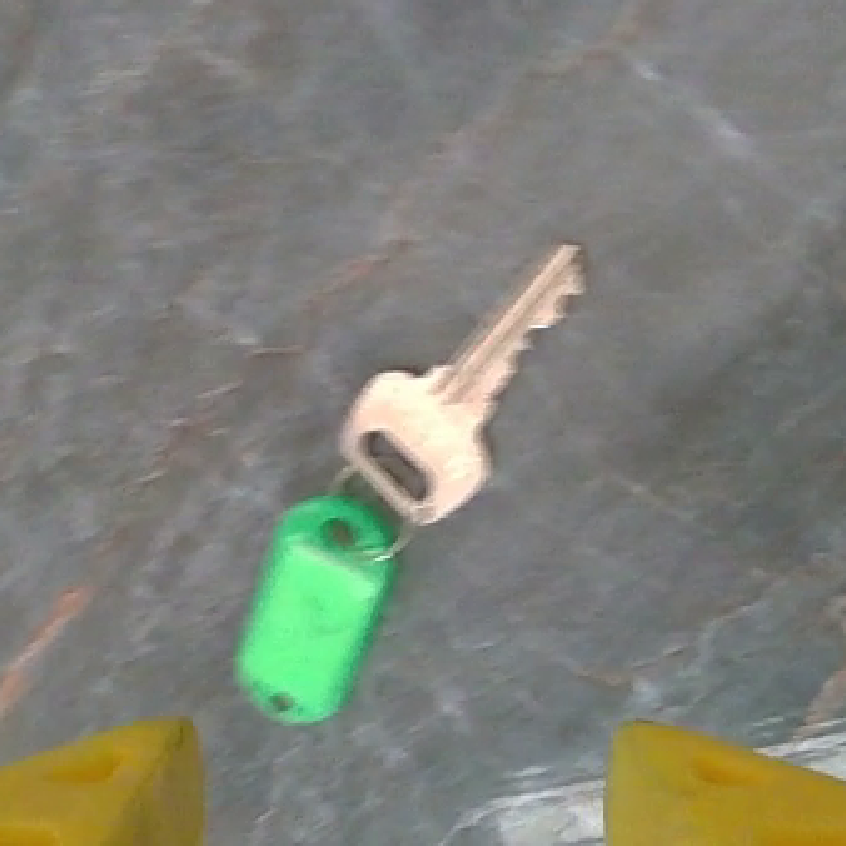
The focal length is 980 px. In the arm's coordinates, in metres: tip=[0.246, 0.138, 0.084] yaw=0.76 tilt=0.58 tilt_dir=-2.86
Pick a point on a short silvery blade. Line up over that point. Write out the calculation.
Short silvery blade: at (466, 394)
Where the gripper would land: (630, 549)
Gap right in the picture ~ -0.027 m
Gap up in the picture ~ 0.022 m
Picture right, in the arm's axes = (cos(yaw), sin(yaw)) = (cos(0.76), sin(0.76)) = (0.725, 0.689)
Picture up, in the arm's axes = (-sin(yaw), cos(yaw)) = (-0.689, 0.725)
Move = gap right * picture right + gap up * picture up = -0.027 * (0.725, 0.689) + 0.022 * (-0.689, 0.725) = (-0.035, -0.003) m
Target = tip + move = (0.246, 0.138) + (-0.035, -0.003) = (0.211, 0.135) m
Length of the move = sqrt((-0.035)**2 + (-0.003)**2) = 0.035 m
Lined up before moving (within 0.02 m)? 0.035 >= 0.02, so no
